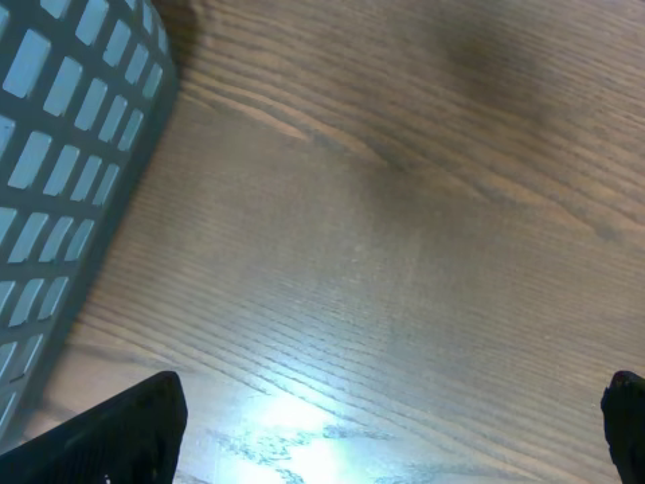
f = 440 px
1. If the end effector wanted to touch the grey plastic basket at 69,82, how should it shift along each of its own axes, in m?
0.147 meters left, 0.051 meters up and 0.140 meters forward.
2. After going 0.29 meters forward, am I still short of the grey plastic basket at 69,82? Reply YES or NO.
NO.
